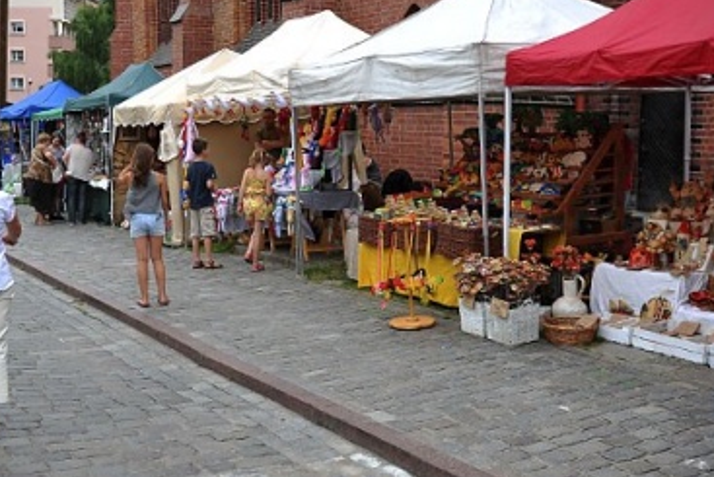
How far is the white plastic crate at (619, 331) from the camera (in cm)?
758.2
